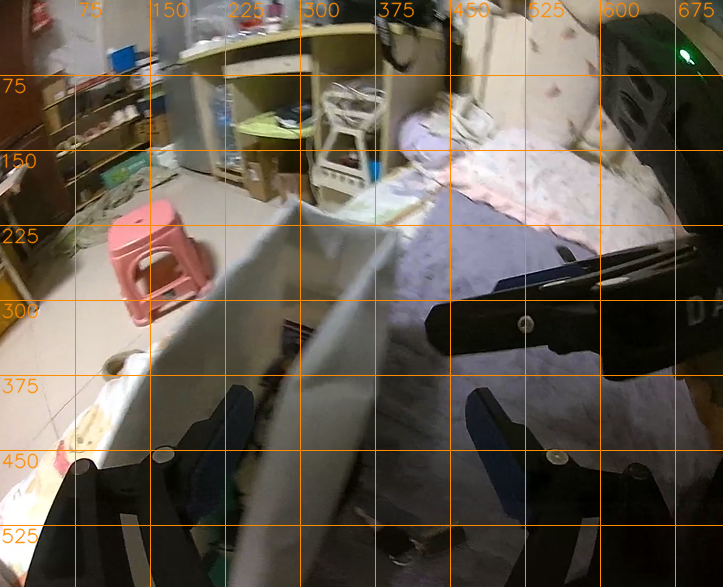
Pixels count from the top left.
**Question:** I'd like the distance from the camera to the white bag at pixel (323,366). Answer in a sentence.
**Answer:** The z-distance from the camera to the white bag at pixel (323,366) is 0.189 m.

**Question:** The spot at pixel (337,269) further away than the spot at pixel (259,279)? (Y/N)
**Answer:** Y

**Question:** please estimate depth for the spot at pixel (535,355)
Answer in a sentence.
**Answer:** The spot at pixel (535,355) has a depth from the camera of 0.365 m.

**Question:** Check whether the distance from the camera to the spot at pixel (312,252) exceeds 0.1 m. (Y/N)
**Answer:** Y

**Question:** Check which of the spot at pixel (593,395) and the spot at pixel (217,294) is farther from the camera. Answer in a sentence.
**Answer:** When the spot at pixel (593,395) and the spot at pixel (217,294) are compared by camera distance, the farther is the spot at pixel (593,395).

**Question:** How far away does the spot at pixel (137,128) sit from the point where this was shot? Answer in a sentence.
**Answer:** In this image, the depth of the spot at pixel (137,128) is roughly 1.501 m.

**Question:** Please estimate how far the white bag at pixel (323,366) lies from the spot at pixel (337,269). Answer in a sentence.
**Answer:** The distance from the white bag at pixel (323,366) to the spot at pixel (337,269) is 0.128 m.

